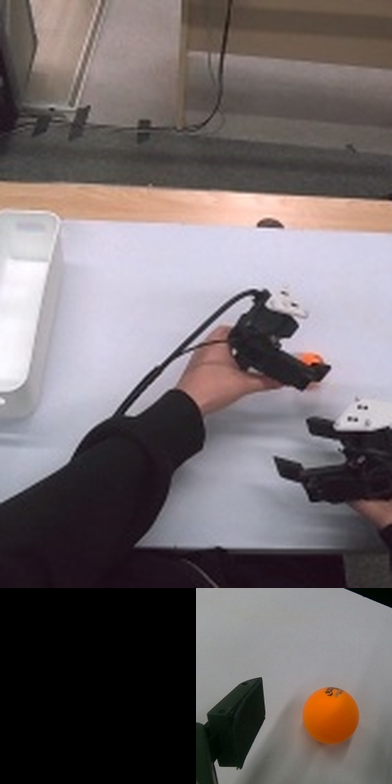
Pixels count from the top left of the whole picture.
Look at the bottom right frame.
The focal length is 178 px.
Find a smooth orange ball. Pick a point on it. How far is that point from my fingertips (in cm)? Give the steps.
Where the fingertips would meet: at (328, 689), depth ≈ 11.2 cm
Smooth orange ball: at (331, 714), depth ≈ 11.2 cm
Ahead = object depth − fingertip depth = 11.2 − 11.2 = 0.0 cm
Right of the fingertips ≈ 0.2 cm
Down from the fingertips ≈ 1.6 cm
Straight-line distance = √(ahead² + right² + down²) = √(0.0² + 0.2² + 1.6²) = 1.6 cm
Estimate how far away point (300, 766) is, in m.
0.12
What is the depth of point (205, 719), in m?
0.13
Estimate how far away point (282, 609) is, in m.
0.21
